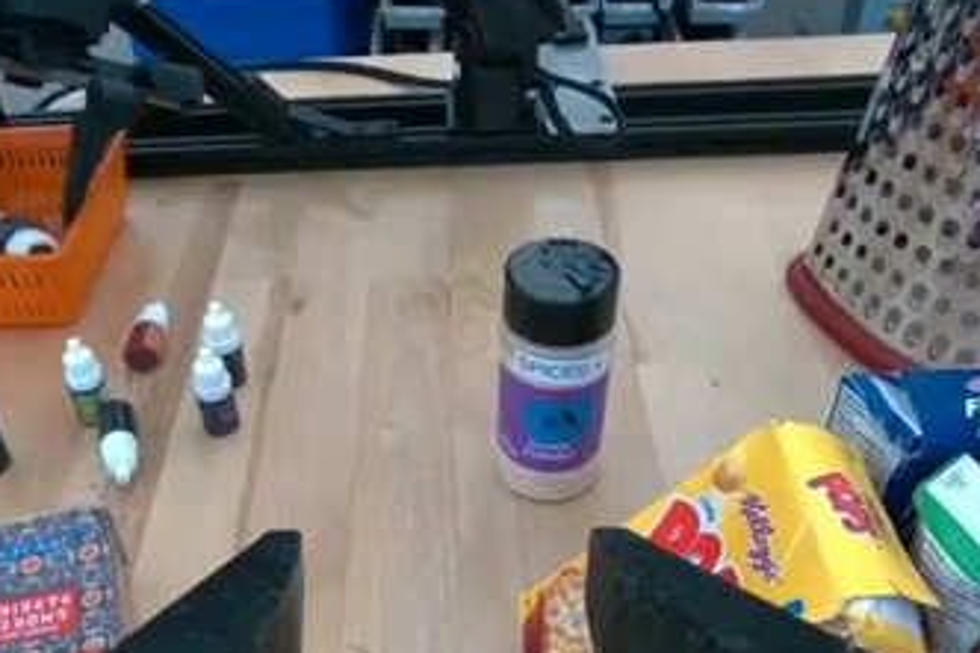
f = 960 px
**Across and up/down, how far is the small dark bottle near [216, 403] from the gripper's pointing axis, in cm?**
7.6 cm to the left, 10.7 cm down

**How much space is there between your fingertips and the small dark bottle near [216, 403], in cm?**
roughly 36.5 cm

